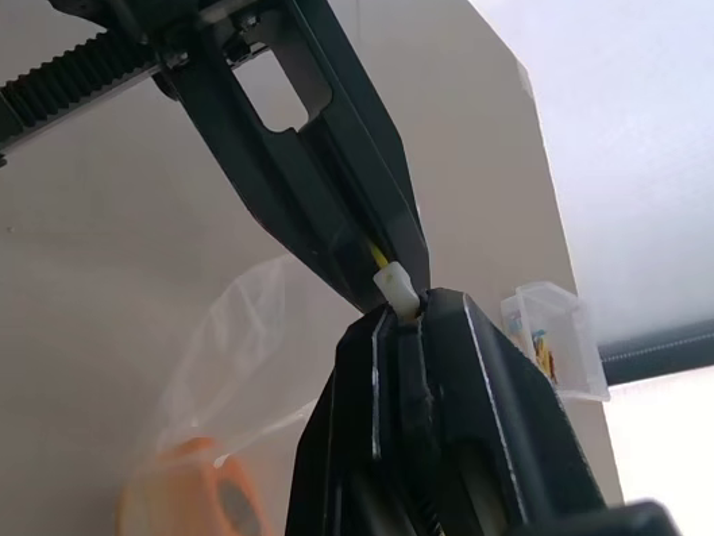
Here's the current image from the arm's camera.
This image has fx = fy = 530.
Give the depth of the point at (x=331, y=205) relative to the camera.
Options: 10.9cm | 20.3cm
10.9cm
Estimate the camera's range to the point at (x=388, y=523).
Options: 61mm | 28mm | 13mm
61mm
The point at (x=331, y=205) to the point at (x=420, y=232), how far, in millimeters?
21mm.
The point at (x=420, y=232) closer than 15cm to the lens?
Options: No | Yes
Yes
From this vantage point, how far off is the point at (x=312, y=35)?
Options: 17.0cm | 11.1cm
11.1cm
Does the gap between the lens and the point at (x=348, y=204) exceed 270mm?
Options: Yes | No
No
